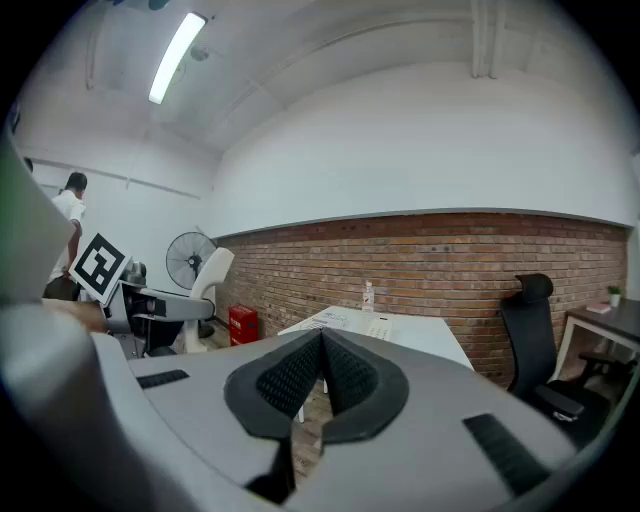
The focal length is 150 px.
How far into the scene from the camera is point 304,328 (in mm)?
675

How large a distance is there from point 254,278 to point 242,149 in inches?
79.94

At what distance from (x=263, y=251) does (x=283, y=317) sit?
0.763 meters

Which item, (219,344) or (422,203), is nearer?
(422,203)

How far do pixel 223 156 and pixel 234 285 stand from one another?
252.4cm

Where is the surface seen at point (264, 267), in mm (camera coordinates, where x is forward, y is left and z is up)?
(1645, 639, -141)

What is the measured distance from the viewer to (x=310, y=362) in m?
0.087

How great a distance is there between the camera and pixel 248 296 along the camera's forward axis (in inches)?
70.10

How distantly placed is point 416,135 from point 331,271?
1215mm

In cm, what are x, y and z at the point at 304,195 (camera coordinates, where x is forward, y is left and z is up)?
(123.1, 14.1, 50.7)

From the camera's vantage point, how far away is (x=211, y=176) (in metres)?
2.351

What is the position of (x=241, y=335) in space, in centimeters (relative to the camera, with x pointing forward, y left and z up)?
(141.0, 85.8, -86.8)

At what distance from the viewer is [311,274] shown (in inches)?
51.90

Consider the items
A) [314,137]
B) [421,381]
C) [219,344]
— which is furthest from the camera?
[219,344]

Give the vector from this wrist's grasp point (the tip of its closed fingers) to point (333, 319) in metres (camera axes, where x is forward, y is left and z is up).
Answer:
(0.689, -0.076, -0.303)

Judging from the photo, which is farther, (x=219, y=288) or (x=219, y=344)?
(x=219, y=288)

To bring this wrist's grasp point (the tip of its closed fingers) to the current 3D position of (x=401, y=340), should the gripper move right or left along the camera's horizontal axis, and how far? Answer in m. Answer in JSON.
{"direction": "right", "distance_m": 0.376}

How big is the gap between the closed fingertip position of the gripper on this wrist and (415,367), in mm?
73

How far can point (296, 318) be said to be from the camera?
1.373 m

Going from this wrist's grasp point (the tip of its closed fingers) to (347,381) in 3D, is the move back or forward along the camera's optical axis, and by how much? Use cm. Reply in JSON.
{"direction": "back", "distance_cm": 3.5}

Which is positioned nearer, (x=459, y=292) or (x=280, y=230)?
(x=459, y=292)

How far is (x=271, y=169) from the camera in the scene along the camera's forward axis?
1500 millimetres

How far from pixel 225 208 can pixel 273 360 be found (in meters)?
2.502

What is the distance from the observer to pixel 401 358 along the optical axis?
0.215 ft

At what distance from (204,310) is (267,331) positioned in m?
1.691

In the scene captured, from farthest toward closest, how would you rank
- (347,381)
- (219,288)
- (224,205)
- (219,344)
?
(219,288) > (224,205) > (219,344) > (347,381)

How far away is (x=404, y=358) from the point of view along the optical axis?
65 mm
